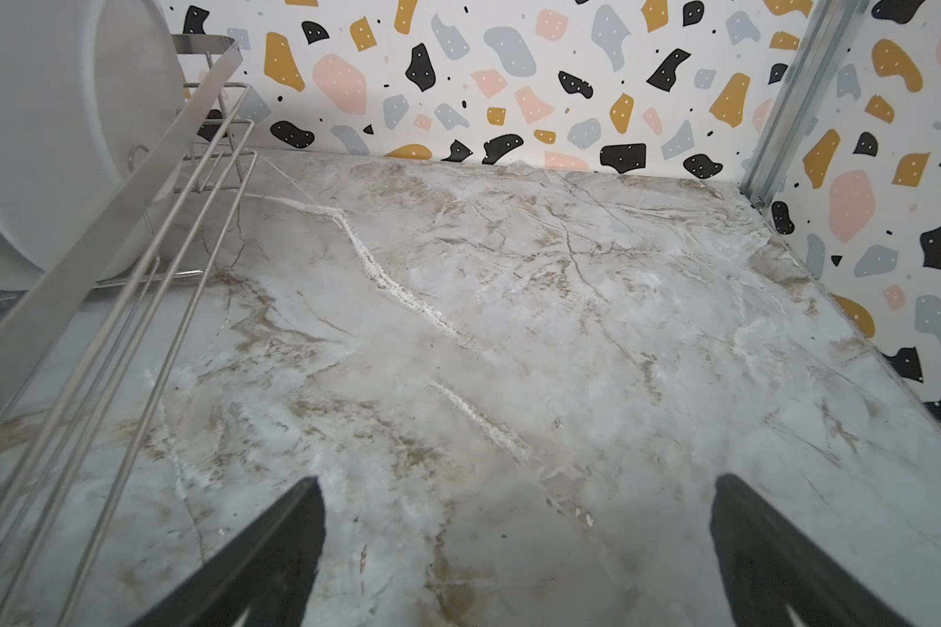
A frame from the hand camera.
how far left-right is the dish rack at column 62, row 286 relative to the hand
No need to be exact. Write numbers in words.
thirteen centimetres to the left
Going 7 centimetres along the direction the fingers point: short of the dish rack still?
nope
